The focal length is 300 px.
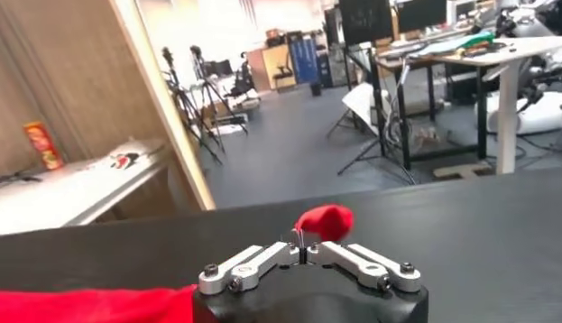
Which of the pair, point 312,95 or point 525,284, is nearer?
point 525,284

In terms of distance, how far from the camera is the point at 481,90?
1854 millimetres

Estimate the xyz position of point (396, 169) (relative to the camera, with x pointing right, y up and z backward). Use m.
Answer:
(0.865, -0.057, -2.203)

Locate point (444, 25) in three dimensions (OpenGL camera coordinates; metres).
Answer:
(1.959, 1.626, -3.524)

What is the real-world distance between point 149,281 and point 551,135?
8.926 feet

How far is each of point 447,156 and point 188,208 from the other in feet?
6.156

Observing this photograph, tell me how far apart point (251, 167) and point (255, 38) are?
4305 millimetres

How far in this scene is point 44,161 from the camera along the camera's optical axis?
4.194 ft

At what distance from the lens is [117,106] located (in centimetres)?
134.5

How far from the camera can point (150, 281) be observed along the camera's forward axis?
39.1cm

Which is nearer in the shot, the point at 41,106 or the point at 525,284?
the point at 525,284

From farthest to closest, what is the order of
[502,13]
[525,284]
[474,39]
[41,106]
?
[502,13], [41,106], [474,39], [525,284]

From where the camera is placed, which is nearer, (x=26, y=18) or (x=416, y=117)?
(x=26, y=18)

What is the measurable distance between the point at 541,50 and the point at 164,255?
1406mm

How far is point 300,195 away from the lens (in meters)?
2.250

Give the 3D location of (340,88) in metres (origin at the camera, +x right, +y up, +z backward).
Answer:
(1.181, 1.435, -5.877)

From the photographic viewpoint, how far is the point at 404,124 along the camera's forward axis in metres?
1.977

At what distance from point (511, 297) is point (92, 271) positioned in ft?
1.724

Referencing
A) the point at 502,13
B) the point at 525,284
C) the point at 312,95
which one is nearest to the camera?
the point at 525,284

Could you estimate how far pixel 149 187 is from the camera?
119.5 cm

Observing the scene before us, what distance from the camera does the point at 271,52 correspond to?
6.607m

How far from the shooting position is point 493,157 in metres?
1.982

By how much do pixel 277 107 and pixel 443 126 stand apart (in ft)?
10.889
